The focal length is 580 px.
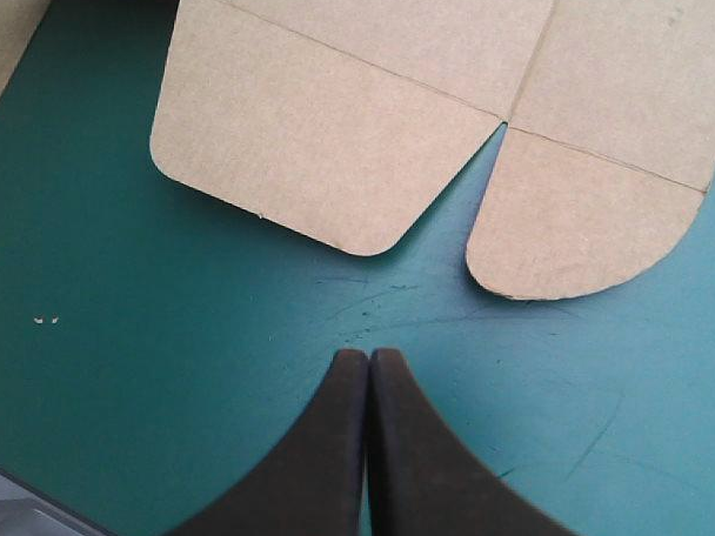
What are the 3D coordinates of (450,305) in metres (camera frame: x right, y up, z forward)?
(0.043, -0.017, 0.270)

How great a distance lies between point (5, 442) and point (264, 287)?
149 millimetres

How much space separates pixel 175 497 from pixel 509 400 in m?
0.16

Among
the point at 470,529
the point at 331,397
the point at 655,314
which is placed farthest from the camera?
the point at 655,314

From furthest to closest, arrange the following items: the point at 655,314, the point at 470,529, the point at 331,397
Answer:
the point at 655,314
the point at 331,397
the point at 470,529

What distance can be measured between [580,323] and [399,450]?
198 mm

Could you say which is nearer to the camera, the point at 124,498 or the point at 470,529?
the point at 470,529

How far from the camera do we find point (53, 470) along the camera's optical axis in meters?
0.29

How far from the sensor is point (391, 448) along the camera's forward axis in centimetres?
8.4

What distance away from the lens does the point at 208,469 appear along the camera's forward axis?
278 millimetres

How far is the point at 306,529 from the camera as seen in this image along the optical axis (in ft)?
0.21

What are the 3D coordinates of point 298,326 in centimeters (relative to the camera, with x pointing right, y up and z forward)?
(-2.8, -2.8, 28.0)

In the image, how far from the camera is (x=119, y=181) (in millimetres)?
304

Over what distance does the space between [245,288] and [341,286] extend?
1.89 inches

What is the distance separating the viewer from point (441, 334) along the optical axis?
269 mm

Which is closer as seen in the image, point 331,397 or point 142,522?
point 331,397

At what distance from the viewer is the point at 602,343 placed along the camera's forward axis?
0.838 ft

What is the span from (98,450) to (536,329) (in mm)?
214

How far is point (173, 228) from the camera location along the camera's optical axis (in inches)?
11.65

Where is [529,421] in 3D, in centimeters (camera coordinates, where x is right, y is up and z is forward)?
(7.5, -6.7, 25.8)

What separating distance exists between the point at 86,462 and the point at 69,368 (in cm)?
4.6

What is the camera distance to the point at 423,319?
271 millimetres

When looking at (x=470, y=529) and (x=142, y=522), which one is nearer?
(x=470, y=529)
